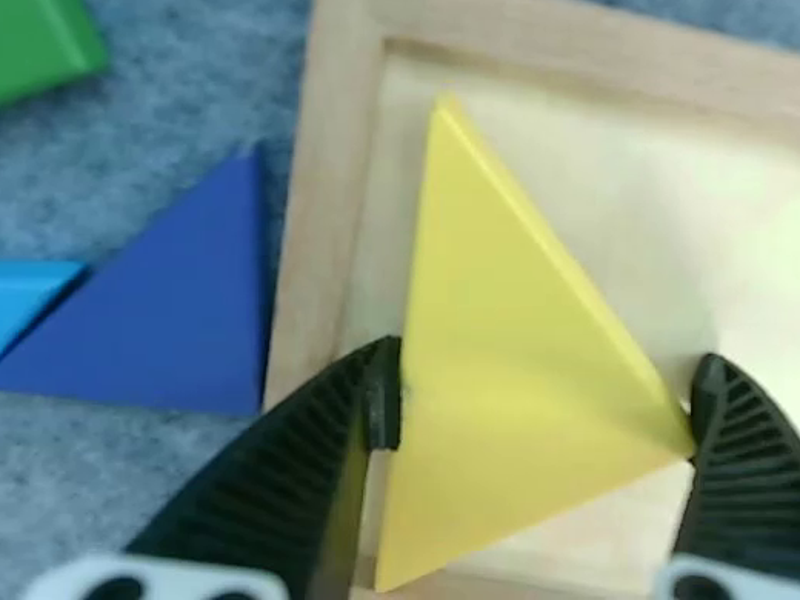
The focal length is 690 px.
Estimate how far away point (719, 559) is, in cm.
7.7
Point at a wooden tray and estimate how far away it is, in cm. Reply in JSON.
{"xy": [742, 191], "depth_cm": 10.7}
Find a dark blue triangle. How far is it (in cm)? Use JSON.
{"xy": [163, 330], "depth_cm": 11.2}
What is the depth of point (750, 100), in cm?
9.3
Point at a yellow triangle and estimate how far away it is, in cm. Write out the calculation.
Pixel: (536, 406)
Endpoints: (405, 343), (655, 372)
Apparent span = √((655 − 405)² + (372 − 343)²) = 252 px
True span ≈ 3.9 cm
Depth = focal length × true span / apparent span = 690 × 3.9 / 252 = 10.7 cm
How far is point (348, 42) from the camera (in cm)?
9.0
